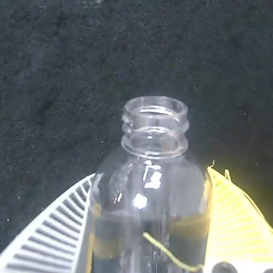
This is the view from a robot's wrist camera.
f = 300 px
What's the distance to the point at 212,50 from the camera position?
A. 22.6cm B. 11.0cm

A.

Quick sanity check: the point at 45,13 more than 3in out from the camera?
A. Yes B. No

A.

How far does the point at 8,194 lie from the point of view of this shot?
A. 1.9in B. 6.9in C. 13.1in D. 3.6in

B.

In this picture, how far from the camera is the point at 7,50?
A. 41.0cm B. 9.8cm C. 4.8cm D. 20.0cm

D.

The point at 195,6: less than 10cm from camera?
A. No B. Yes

A.

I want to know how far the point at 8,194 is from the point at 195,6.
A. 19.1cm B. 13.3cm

A.

